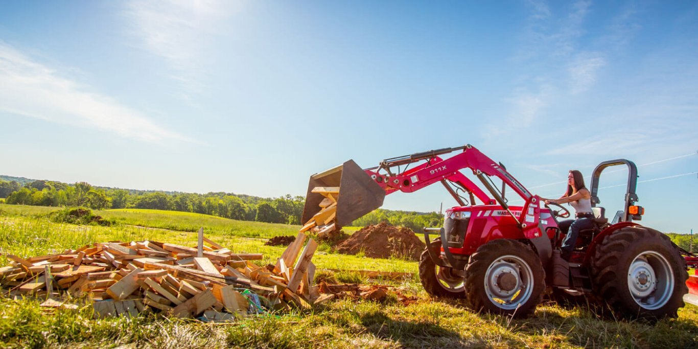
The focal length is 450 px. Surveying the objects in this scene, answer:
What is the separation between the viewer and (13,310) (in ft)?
12.8

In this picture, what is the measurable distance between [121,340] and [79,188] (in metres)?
58.7

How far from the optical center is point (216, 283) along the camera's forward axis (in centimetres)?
579

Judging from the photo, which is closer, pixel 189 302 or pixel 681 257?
pixel 189 302

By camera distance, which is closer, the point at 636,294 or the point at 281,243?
the point at 636,294

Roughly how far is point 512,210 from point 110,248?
6.32 metres

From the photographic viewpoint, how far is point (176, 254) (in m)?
7.56

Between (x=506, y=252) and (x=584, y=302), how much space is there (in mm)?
2313

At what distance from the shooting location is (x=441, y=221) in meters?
12.4

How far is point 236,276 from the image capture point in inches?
248

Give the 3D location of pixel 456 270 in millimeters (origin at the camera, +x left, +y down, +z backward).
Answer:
(-1712, 1528, -7152)

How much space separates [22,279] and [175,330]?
315 cm

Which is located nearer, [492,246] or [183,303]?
[183,303]

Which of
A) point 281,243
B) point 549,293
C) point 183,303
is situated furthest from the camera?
point 281,243

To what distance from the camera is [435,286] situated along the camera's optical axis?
7398mm

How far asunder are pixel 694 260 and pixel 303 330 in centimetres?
642

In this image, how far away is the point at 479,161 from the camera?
22.7 feet

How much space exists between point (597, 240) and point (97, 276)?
688cm

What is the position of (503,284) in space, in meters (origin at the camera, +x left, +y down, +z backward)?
(-2.07, 1.48, -6.01)

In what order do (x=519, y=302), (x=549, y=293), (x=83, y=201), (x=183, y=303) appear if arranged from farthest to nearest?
(x=83, y=201) → (x=549, y=293) → (x=519, y=302) → (x=183, y=303)

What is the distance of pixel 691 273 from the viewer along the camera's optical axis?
1019 cm

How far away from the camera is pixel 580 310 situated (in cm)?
647

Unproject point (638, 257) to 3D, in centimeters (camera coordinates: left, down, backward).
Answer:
(-419, 120, -647)
